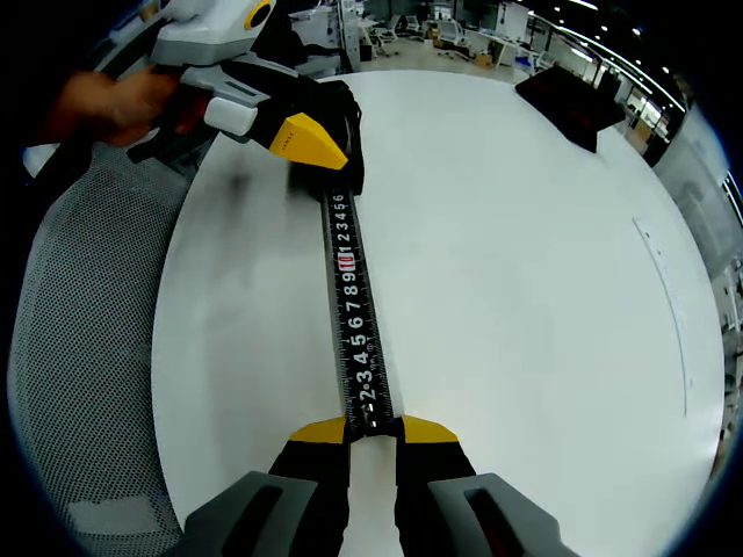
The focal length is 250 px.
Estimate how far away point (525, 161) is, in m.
0.201
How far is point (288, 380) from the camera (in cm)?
13.5
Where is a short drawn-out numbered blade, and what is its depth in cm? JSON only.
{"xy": [362, 371], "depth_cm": 11.5}
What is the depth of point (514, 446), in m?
0.112
